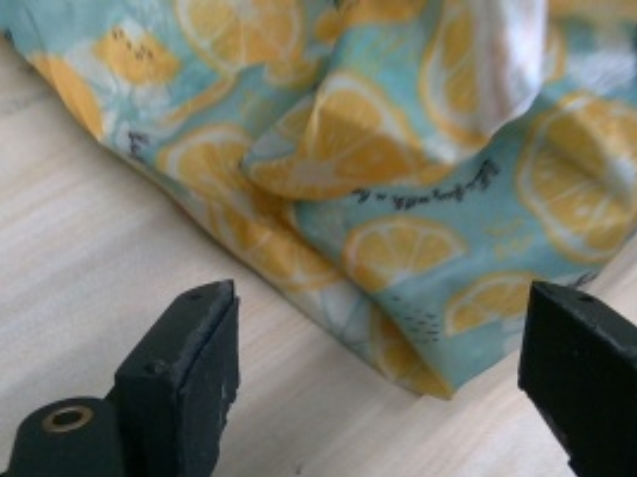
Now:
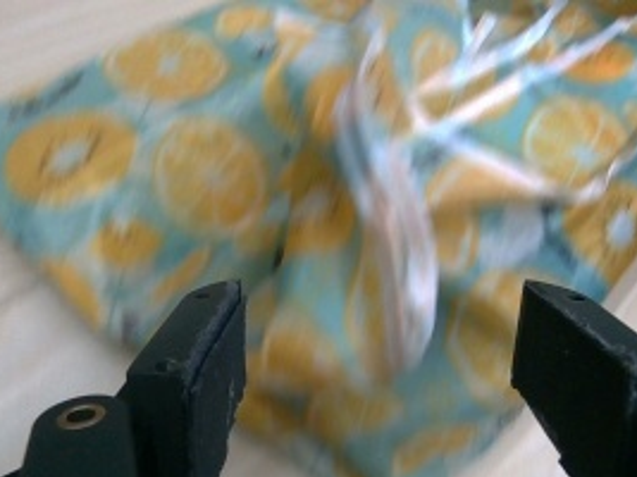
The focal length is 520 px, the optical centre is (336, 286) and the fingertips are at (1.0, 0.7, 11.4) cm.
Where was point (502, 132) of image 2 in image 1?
out of view
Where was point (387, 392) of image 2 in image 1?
[446, 226]
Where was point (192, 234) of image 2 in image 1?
[215, 65]
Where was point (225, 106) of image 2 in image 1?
out of view
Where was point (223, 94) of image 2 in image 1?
out of view
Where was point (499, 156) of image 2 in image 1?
out of view
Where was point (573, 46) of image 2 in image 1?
out of view
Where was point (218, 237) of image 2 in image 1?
[245, 69]
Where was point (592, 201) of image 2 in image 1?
out of view
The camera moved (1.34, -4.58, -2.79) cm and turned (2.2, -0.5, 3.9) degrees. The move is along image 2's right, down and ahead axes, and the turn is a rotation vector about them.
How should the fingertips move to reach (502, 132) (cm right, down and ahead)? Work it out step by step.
Same point in image 1: out of view, so can't triangulate
Estimated depth: about 19.0 cm
Right of the camera = (x - centre x) * depth / focal length = (502 - 336) * 19.0 / 520 = 6.1 cm
Down from the camera = (y - centre y) * depth / focal length = (132 - 286) * 19.0 / 520 = -5.6 cm
Offset = (right, down, depth) - fingertips = (6.1, -5.6, 19.0) - (1.0, 0.7, 11.4) = (5.1, -6.3, 7.6) cm
Between the fingers? no
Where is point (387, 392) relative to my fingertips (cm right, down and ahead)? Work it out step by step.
Same point in image 1: (446, 226)
Lens distortion: small
Without the rotation = (446, 226) rotated by (-2.2, 0.5, -3.9) degrees = (447, 239)
Disparity in y = 239 - 392 = -153 px
Pixels from centre = 239 - 286 = -47 px
Depth = (focal length * move down - pixels from centre * move ahead) / disparity = (520 * (-4.58) - (-47) * (-2.79)) / (-153) = (-2381.6 - 131.13) / (-153) = -2512.73 / (-153) = 16.4 cm
Right of the camera = (x - centre x) * depth / focal length = (387 - 336) * 16.4 / 520 = 1.6 cm
Down from the camera = (y - centre y) * depth / focal length = (392 - 286) * 16.4 / 520 = 3.3 cm
Offset = (right, down, depth) - fingertips = (1.6, 3.3, 16.4) - (1.0, 0.7, 11.4) = (0.6, 2.6, 5.0) cm
Between the fingers? no
